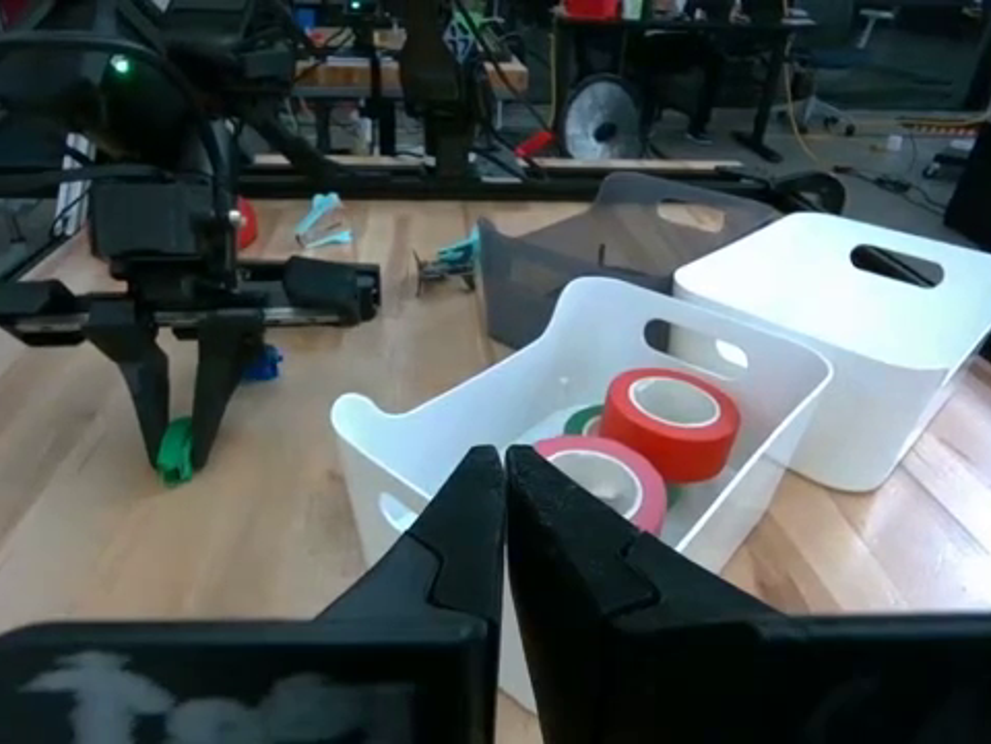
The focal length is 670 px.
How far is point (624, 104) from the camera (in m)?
3.35
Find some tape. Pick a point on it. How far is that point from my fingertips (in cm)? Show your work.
Where the fingertips would meet: pixel (518, 489), depth ≈ 10.9 cm
Tape: pixel (601, 463), depth ≈ 26.5 cm
Forward = object depth − fingertip depth = 26.5 − 10.9 = 15.6 cm
Right of the fingertips ≈ 4.8 cm
Down from the fingertips ≈ 1.7 cm
Total distance = √(forward² + right² + down²) = √(15.6² + 4.8² + 1.7²) = 16.4 cm
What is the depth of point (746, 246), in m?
0.42
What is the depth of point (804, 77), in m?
4.22
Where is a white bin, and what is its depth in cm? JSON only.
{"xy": [899, 331], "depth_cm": 44.6}
